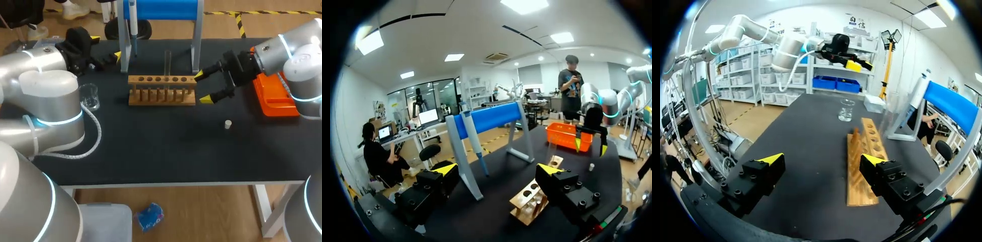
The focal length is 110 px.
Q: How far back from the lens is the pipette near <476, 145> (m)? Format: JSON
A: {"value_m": 0.28}
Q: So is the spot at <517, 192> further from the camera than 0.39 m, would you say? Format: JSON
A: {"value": false}
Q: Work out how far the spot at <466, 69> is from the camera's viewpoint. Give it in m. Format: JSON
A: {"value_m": 4.27}
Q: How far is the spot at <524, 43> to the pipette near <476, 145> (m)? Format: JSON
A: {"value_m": 3.57}
